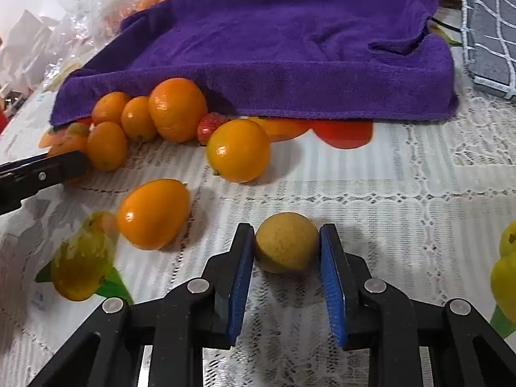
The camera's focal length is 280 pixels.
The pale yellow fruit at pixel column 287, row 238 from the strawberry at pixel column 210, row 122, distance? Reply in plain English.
It's about 9.2 centimeters.

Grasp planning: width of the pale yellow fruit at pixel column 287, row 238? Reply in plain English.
Probably around 2.4 centimeters.

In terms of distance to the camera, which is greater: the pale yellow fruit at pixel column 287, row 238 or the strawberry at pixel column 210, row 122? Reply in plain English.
the strawberry

